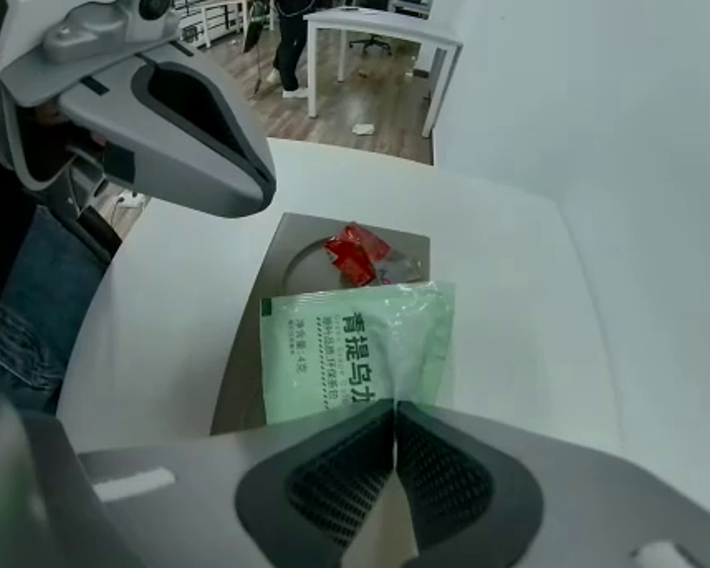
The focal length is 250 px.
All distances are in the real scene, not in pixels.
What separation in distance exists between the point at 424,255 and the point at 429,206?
152 mm

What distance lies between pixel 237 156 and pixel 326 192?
0.204 m

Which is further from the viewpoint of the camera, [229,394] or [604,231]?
[604,231]

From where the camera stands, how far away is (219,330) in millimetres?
220

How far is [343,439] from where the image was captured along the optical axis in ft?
0.247

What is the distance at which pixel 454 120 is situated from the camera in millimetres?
1134

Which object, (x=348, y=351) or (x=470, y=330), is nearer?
(x=348, y=351)

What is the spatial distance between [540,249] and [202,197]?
365mm

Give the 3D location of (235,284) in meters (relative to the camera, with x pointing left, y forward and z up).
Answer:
(0.117, 0.242, 0.000)

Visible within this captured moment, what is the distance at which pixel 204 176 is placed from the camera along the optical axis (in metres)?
0.094

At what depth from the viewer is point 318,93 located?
2069 millimetres

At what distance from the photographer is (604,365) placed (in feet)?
0.660

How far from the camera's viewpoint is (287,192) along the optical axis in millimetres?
301

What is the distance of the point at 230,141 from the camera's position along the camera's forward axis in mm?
109

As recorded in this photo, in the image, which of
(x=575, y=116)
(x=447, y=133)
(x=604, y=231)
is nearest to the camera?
(x=604, y=231)

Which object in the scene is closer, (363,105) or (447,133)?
(447,133)

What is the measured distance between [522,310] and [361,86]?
2.852 m

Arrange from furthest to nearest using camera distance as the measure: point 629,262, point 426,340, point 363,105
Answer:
point 363,105
point 629,262
point 426,340

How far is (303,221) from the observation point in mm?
189

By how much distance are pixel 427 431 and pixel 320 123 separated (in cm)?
219.9

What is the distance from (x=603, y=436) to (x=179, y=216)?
0.549 meters

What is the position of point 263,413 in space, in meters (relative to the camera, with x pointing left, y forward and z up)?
(0.051, 0.128, -0.070)

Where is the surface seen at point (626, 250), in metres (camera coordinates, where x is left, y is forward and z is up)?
(-0.327, 0.196, 0.040)
